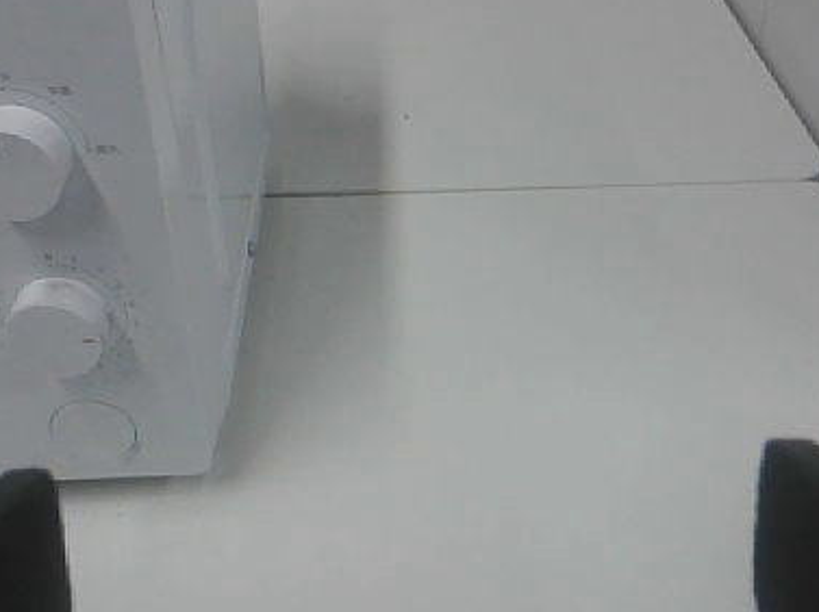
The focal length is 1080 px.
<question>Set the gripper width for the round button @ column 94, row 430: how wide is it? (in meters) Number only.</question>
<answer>0.035</answer>
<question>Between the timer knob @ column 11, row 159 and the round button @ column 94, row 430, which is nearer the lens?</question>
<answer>timer knob</answer>
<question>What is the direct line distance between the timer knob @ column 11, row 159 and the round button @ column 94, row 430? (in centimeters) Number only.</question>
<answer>14.2</answer>
